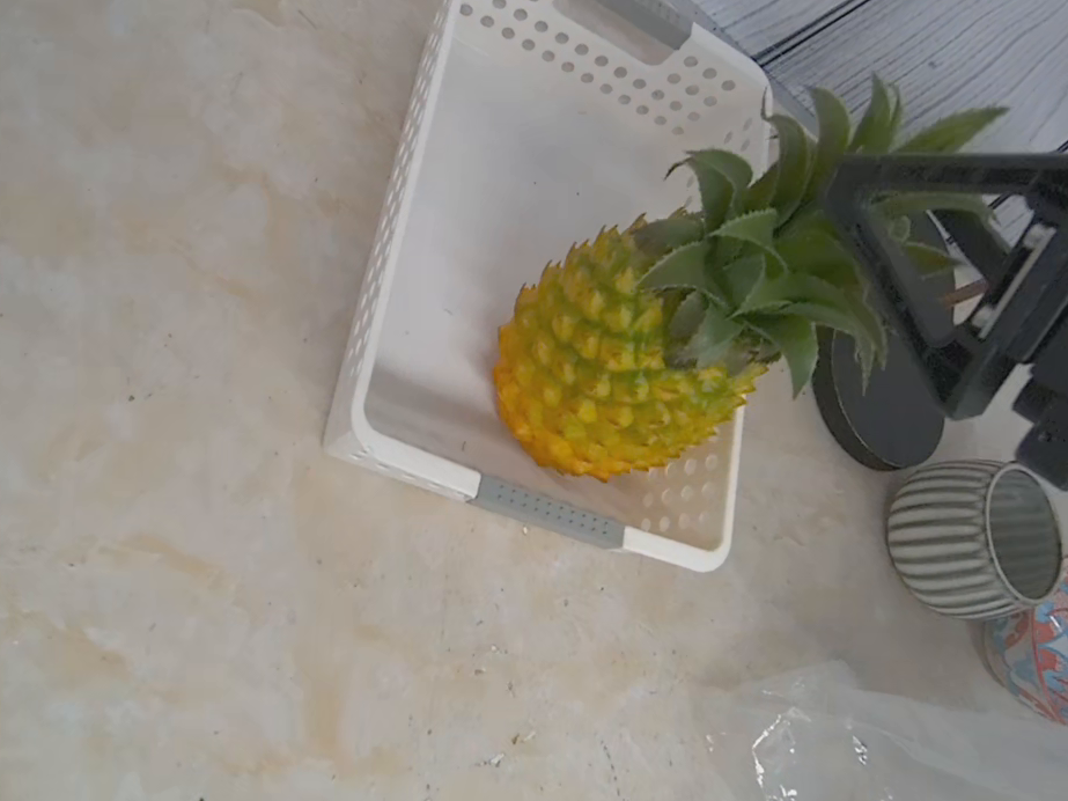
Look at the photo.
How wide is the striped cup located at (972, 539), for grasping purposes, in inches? 4.5in, roughly.
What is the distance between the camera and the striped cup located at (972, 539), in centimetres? About 49.0cm.
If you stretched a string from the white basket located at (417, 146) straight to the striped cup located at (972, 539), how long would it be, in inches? Best guess: 16.4in.
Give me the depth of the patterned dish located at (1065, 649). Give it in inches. Roughly 21.1in from the viewpoint.
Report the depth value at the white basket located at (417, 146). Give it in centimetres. Maybe 35.9cm.
